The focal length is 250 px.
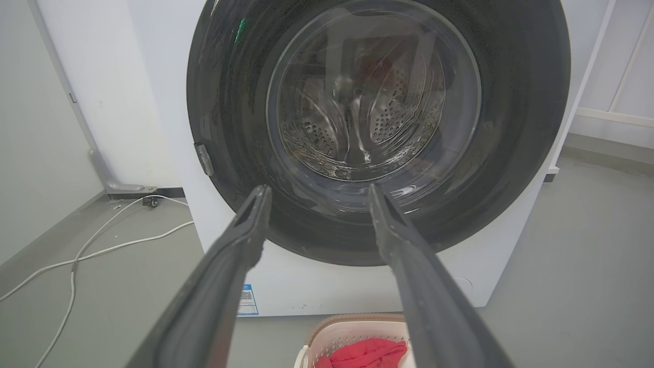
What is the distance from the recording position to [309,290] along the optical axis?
529 millimetres

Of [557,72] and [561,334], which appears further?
[561,334]

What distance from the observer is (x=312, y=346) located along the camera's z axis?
0.408 m

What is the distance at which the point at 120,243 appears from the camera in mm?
862

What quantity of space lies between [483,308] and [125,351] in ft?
2.746

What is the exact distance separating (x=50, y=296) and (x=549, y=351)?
1.277 meters

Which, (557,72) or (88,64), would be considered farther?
(88,64)

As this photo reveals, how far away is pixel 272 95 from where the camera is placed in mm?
356

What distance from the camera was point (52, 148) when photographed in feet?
2.698

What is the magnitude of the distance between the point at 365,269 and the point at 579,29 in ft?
1.620

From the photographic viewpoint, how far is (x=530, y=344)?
1.712 feet

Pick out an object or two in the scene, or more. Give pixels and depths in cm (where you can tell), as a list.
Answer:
- washing machine door (511, 127): 33.4 cm
- white washer (168, 102): 34.3 cm
- bulging clear glass bowl (373, 97)

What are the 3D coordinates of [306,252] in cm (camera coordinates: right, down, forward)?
(-3.2, 13.0, 43.0)

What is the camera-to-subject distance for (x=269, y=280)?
51.3 centimetres

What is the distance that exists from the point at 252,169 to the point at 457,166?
314 millimetres

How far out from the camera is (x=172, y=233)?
2.952 ft

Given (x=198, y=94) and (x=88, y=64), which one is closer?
(x=198, y=94)

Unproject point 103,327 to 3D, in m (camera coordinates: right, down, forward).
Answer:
(-0.548, 0.374, 0.591)
